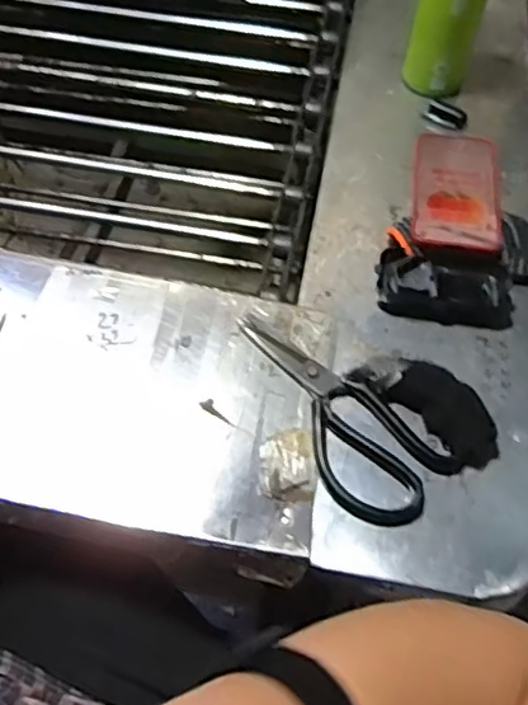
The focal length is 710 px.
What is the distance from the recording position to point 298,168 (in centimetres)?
75.3

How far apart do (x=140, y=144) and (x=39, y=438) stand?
1039 millimetres

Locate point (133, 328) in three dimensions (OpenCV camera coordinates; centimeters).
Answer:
(-10.6, -2.0, 57.7)

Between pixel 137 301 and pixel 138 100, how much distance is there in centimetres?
60.9

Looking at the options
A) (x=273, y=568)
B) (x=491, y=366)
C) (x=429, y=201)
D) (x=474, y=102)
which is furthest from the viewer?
(x=474, y=102)

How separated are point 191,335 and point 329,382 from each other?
0.385 feet

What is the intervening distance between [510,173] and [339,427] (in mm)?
333

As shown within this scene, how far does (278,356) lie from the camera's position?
568mm

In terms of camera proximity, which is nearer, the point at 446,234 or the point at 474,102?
the point at 446,234

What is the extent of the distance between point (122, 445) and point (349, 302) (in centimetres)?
22.6

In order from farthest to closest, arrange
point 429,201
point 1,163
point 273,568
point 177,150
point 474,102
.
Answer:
point 1,163 → point 177,150 → point 474,102 → point 429,201 → point 273,568

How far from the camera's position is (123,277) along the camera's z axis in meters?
0.604

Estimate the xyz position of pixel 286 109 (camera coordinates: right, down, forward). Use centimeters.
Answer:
(2.5, -27.3, 78.3)

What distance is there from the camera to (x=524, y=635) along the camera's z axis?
0.304 m

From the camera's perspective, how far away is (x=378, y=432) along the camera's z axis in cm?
55.2

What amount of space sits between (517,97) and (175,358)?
482 mm

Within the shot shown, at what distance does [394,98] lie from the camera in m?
0.740

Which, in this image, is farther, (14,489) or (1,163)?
(1,163)

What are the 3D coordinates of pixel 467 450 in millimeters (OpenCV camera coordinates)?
(152, 72, 542)

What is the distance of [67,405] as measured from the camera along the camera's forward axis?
545 millimetres

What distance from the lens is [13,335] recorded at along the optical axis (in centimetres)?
56.3

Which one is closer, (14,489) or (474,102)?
(14,489)

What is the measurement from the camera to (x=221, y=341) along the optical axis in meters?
0.576
